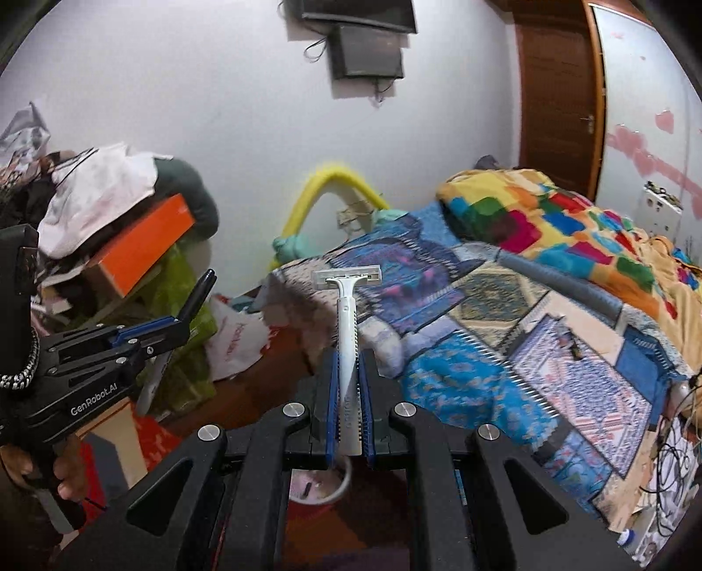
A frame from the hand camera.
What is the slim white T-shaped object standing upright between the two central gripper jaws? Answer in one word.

Razor

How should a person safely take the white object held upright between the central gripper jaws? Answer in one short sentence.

Hold it by the handle and keep fingers away from the blade at the top.

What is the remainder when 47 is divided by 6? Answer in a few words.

The remainder is 5

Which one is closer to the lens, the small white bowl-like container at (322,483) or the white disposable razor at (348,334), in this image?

The white disposable razor

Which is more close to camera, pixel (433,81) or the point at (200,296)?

The point at (200,296)

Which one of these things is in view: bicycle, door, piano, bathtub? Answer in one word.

Door

